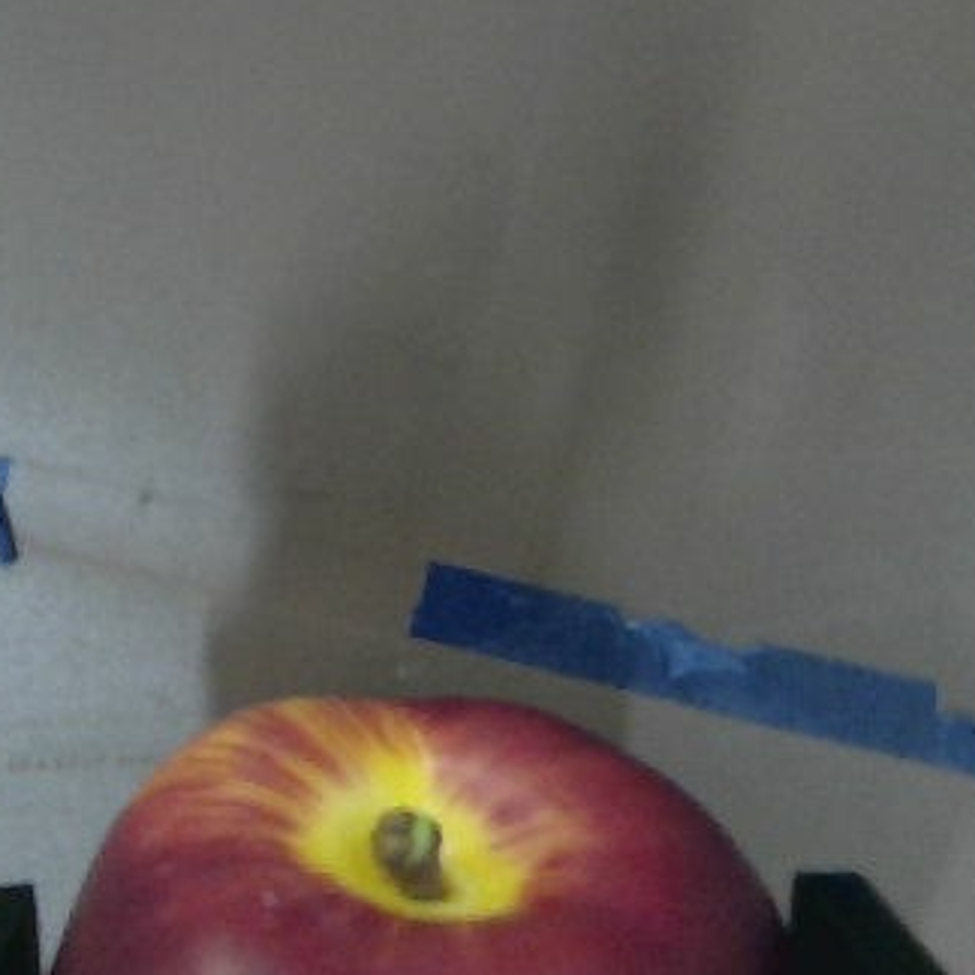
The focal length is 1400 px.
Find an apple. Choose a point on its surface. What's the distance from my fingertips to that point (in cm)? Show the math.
Where the fingertips would meet: pixel (407, 925), depth ≈ 16.0 cm
Apple: pixel (374, 919), depth ≈ 12.0 cm
Ahead = object depth - fingertip depth = 12.0 - 16.0 = -4.0 cm
Right of the fingertips ≈ -0.6 cm
Down from the fingertips ≈ -1.5 cm
Distance = √(ahead² + right² + down²) = √((-4.0)² + (-0.6)² + (-1.5)²) = 4.3 cm
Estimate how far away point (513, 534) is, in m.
0.159
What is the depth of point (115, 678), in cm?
17.1
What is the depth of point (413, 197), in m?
0.151
